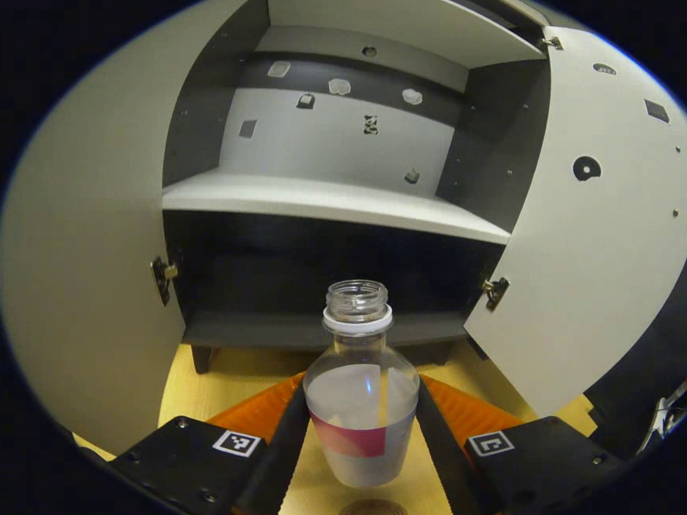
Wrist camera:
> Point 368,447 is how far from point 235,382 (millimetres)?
316 mm
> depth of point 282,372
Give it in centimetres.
36.1 cm
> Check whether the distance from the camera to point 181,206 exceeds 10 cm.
yep
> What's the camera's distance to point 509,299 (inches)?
11.1 in
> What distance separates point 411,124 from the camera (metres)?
0.455 m
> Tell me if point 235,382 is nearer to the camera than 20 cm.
nope
